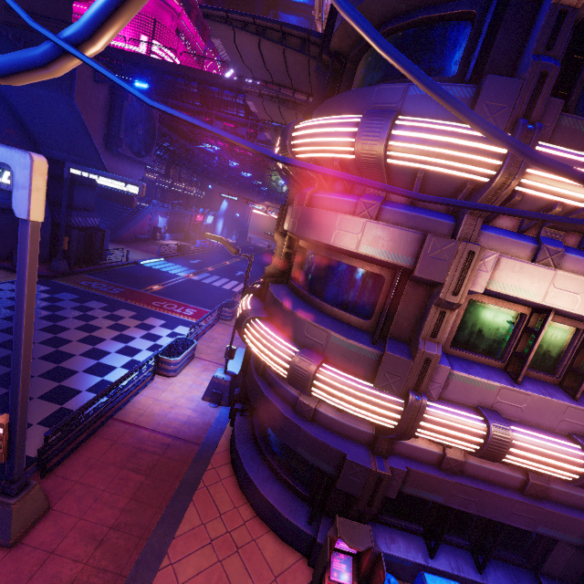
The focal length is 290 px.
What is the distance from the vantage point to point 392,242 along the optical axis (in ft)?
17.5

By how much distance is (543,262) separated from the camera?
534cm

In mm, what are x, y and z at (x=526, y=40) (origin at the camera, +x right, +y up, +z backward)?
(3751, 4029, -4680)

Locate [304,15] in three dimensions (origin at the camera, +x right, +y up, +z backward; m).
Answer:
(2.82, 63.37, -66.81)

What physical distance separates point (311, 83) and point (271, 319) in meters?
9.73

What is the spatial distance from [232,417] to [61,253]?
719 inches

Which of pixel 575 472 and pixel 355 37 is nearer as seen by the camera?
pixel 575 472

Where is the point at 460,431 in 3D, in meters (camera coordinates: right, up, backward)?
(3.11, -2.57, -5.39)

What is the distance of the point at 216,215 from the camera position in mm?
63156

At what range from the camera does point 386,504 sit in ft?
24.0

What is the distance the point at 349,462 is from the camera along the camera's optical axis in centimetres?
600

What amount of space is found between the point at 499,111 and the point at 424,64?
6.58 ft

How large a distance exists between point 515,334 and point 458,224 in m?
2.77

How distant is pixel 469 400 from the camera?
5816 millimetres

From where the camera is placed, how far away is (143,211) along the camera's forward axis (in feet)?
123

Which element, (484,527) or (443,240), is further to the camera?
(484,527)

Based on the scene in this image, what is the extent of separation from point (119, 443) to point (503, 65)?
40.2 feet

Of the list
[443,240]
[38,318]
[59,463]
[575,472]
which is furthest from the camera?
[38,318]

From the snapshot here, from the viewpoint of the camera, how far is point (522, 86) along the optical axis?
4344mm

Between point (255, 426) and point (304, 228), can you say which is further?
point (255, 426)

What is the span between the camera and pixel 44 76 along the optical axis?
7.64 ft

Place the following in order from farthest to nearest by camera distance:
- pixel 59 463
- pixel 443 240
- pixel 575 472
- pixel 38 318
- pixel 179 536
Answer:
pixel 38 318
pixel 59 463
pixel 179 536
pixel 575 472
pixel 443 240

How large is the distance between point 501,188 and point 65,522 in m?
10.6
